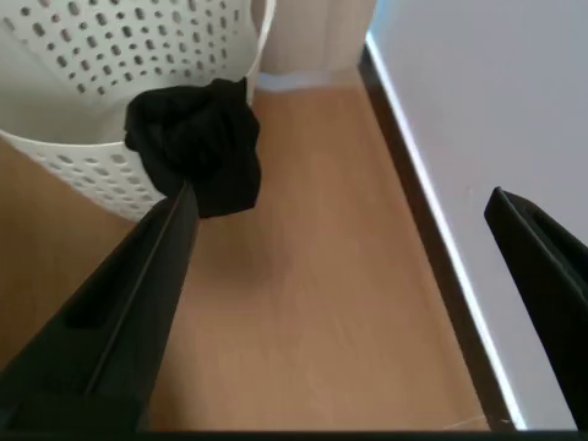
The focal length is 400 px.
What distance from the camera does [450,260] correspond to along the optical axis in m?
0.700

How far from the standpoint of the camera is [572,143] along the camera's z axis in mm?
425

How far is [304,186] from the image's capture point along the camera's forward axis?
2.797 feet

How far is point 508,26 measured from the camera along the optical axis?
0.482 metres

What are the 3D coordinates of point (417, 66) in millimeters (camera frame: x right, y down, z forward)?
(223, -279, 714)

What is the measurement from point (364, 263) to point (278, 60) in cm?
48.8

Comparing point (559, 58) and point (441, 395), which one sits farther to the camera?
point (441, 395)

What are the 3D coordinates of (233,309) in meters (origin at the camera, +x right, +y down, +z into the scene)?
(-0.111, 0.164, 0.746)

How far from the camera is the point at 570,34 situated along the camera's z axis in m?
0.403

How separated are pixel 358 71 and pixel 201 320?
657mm

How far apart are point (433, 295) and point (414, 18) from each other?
50.8cm

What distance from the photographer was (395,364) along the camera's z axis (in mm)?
711

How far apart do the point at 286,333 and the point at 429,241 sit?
0.329 m

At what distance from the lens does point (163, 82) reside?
86.2 centimetres

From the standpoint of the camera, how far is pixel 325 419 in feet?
2.215

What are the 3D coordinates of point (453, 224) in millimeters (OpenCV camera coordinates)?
(282, 7, 692)

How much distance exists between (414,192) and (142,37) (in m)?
0.607

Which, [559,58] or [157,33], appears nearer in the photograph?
[559,58]

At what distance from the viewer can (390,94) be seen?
83.1 centimetres

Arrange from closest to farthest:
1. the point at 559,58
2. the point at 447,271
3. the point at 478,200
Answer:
the point at 559,58 → the point at 478,200 → the point at 447,271

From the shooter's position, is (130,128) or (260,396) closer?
(130,128)

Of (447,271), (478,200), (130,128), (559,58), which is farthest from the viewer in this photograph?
(447,271)

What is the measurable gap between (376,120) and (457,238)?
36.3cm
